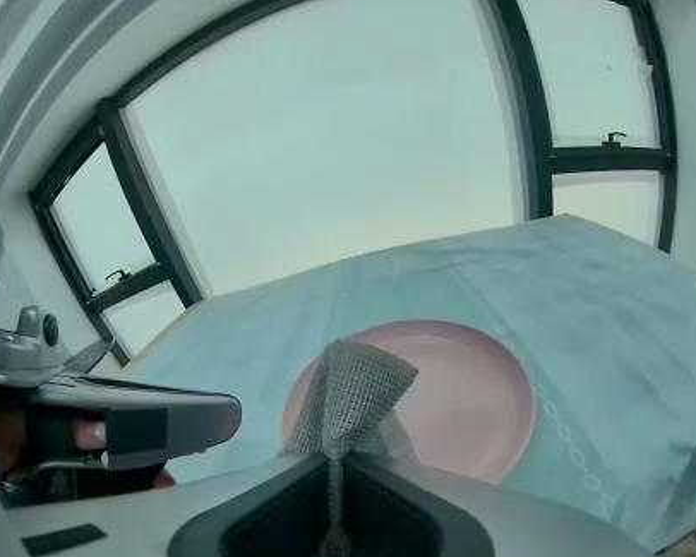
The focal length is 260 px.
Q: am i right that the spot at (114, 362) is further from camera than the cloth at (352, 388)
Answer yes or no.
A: yes
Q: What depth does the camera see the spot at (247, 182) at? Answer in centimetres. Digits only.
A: 109
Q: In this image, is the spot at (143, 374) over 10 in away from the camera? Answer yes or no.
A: yes
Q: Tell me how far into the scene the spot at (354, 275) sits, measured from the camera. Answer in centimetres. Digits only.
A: 68
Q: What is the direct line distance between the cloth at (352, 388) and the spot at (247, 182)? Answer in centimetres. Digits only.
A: 118
